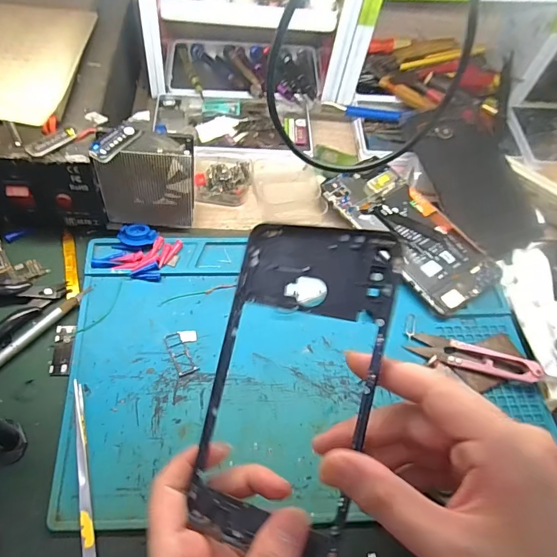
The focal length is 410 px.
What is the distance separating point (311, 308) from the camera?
226 mm

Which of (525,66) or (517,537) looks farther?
(525,66)

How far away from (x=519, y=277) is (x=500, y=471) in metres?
0.291

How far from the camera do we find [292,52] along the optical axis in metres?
0.578

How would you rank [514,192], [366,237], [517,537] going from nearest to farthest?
[517,537]
[366,237]
[514,192]

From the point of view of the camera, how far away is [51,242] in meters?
0.366

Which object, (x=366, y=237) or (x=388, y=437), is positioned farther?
(x=366, y=237)

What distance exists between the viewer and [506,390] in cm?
35.1

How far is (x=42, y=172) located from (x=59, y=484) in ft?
0.784

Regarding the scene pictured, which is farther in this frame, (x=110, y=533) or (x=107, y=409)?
(x=107, y=409)

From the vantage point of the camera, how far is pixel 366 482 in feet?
0.575

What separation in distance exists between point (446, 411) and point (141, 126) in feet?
0.991

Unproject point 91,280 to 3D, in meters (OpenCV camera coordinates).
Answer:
(-0.168, 0.003, 0.347)

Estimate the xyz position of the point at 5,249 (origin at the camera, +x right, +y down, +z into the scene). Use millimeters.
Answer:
(-254, -27, 353)

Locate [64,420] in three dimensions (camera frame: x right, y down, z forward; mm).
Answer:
(-161, 107, 275)

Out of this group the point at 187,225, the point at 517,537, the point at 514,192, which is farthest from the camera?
the point at 514,192

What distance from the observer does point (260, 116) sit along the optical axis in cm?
50.6

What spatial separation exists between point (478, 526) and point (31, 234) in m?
0.402

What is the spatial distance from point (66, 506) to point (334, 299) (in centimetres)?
22.5

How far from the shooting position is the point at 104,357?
0.311 m

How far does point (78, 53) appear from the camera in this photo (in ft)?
1.156

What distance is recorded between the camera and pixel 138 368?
1.022 ft

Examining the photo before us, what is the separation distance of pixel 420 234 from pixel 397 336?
10.4 centimetres
